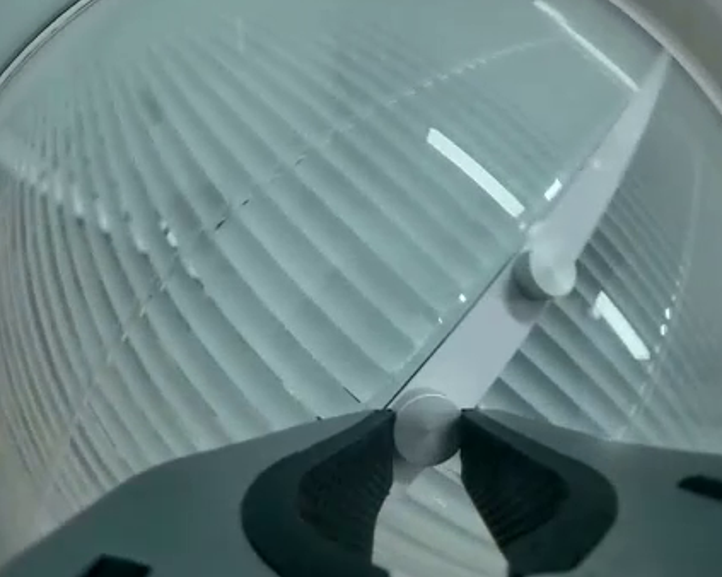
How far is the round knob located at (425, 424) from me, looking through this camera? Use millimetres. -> 97
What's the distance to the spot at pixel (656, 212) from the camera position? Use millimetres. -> 168
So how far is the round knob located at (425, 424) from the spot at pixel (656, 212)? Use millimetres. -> 347
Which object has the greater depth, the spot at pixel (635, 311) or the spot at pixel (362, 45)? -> spot at pixel (362, 45)
